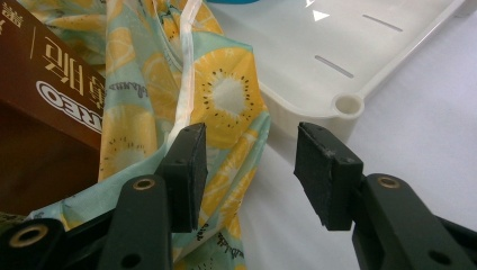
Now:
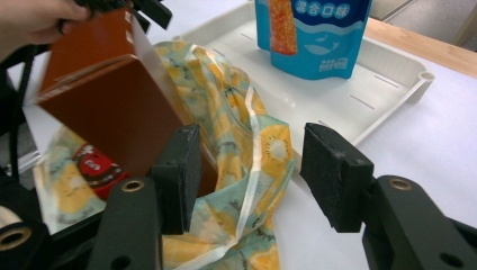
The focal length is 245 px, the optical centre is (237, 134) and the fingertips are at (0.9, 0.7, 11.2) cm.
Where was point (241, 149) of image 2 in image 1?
[156, 94]
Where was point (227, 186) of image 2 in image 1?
[123, 169]
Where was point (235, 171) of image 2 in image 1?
[144, 141]
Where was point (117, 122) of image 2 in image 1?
out of view
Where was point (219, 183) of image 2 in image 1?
[104, 168]
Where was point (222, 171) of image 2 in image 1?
[109, 142]
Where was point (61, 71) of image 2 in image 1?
out of view
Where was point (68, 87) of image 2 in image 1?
out of view
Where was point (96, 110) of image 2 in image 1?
out of view
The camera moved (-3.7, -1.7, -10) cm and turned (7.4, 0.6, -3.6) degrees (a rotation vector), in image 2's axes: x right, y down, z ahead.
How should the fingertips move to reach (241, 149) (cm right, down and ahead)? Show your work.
In image 1: (156, 94)
Lens distortion: small
With the camera's turn undone = (156, 94) rotated by (-7.4, -0.6, 3.6) degrees = (156, 121)
Parallax in x = 156 - 241 = -85 px
Pixels from centre = 156 - 237 = -81 px
Depth = (focal length · move right - pixels from centre · move ahead) / parallax = (245 · (-3.7) - (-81) · (-10)) / (-85) = (-906.5 - 810) / (-85) = -1716.5 / (-85) = 20.2 cm
Right of the camera = (x - centre x) · depth / focal length = (241 - 237) · 20.2 / 245 = 0.3 cm
Down from the camera = (y - centre y) · depth / focal length = (149 - 134) · 20.2 / 245 = 1.2 cm
Offset = (right, down, depth) - fingertips = (0.3, 1.2, 20.2) - (0.9, 0.7, 11.2) = (-0.6, 0.5, 9.0) cm
Would closing now pinch that exact spot? no
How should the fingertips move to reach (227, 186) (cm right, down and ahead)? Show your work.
In image 1: (123, 169)
Lens distortion: small
With the camera's turn undone = (123, 169) rotated by (-7.4, -0.6, 3.6) degrees = (114, 195)
Parallax in x = 114 - 227 = -113 px
Pixels from centre = 114 - 237 = -123 px
Depth = (focal length · move right - pixels from centre · move ahead) / parallax = (245 · (-3.7) - (-123) · (-10)) / (-113) = (-906.5 - 1230) / (-113) = -2136.5 / (-113) = 18.9 cm
Right of the camera = (x - centre x) · depth / focal length = (227 - 237) · 18.9 / 245 = -0.8 cm
Down from the camera = (y - centre y) · depth / focal length = (186 - 134) · 18.9 / 245 = 4.0 cm
Offset = (right, down, depth) - fingertips = (-0.8, 4.0, 18.9) - (0.9, 0.7, 11.2) = (-1.7, 3.3, 7.7) cm
Would closing now pinch that exact spot? no
